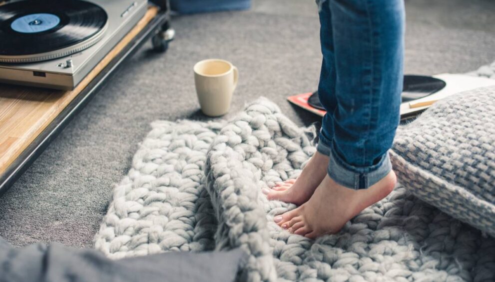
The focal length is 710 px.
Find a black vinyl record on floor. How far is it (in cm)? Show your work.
Pixel: (408, 89)
Edges: (307, 102), (445, 83)
Span in the image = sqrt((445 - 307)^2 + (102 - 83)^2) = 139 px
Physical span ≈ 29.3 cm
Depth = focal length * physical span / span in the image = 710 * 29.3 / 139 = 149.7 cm
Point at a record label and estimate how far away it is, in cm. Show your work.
Pixel: (35, 23)
Edges: (10, 26), (59, 19)
Span in the image = sqrt((59 - 10)^2 + (26 - 19)^2) = 49 px
Physical span ≈ 9.7 cm
Depth = focal length * physical span / span in the image = 710 * 9.7 / 49 = 140.6 cm
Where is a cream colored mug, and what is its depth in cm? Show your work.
Pixel: (215, 85)
Edges: (215, 59), (215, 116)
Span in the image = 116 - 59 = 57 px
Physical span ≈ 12.1 cm
Depth = focal length * physical span / span in the image = 710 * 12.1 / 57 = 150.7 cm
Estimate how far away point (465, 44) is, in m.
1.89
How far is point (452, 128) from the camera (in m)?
1.24
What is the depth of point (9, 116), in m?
1.26
